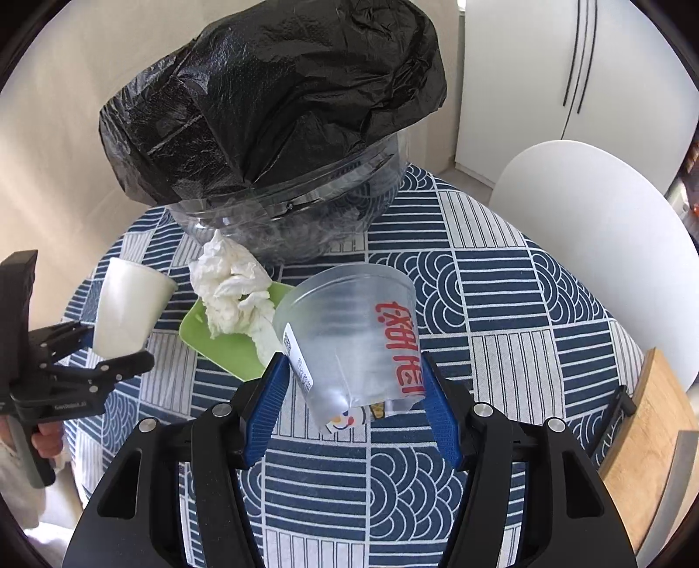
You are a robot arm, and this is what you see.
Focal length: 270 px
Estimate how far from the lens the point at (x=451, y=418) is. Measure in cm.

Roughly 7 centimetres.

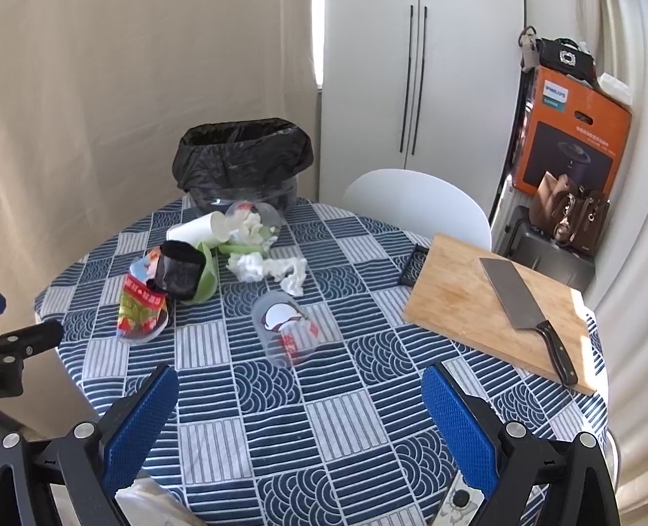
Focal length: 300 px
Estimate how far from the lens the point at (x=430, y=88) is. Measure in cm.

Roughly 119 centimetres.

